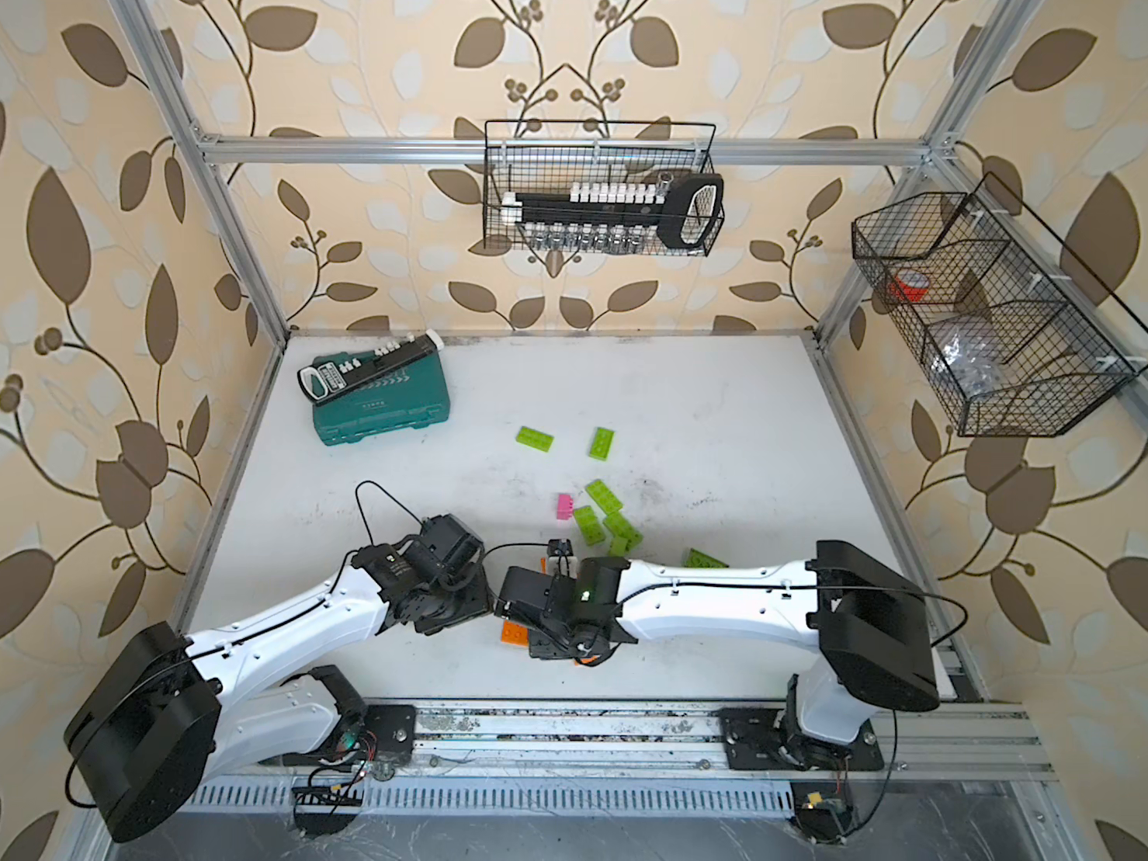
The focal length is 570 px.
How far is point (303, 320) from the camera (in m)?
1.244
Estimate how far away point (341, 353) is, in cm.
112.4
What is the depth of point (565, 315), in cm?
123.3
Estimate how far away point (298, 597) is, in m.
0.531
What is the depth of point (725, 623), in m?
0.490
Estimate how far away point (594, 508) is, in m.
0.971
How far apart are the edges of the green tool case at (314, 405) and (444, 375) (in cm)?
24.8
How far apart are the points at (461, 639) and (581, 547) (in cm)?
23.4
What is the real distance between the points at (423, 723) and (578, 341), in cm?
75.7
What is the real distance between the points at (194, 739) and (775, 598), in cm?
45.0
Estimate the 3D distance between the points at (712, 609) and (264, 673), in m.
0.380
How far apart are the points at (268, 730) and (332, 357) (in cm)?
71.1
